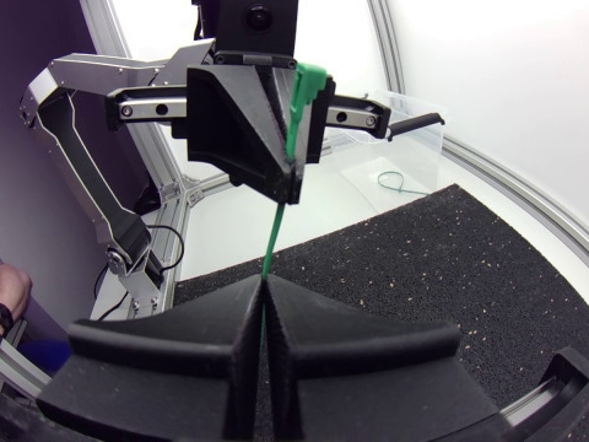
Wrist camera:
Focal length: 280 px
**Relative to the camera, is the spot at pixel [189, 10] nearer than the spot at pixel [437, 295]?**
Nope

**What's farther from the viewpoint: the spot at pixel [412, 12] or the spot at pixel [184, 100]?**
The spot at pixel [412, 12]

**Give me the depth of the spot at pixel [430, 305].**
12.8 inches

